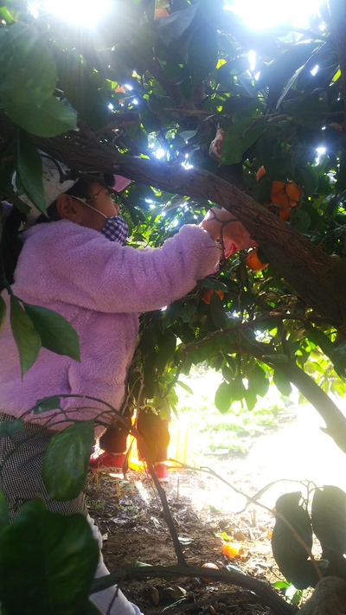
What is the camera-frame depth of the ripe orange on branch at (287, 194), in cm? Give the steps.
Edges: (270, 194), (300, 194)
Actual size across the line of sight: about 5.5 cm
Size in pixels = 300 - 270 = 30 px
Focal length: about 480 px
Distance = focal length * actual size / size in pixels = 480 * 5.5 / 30 = 88.0 cm
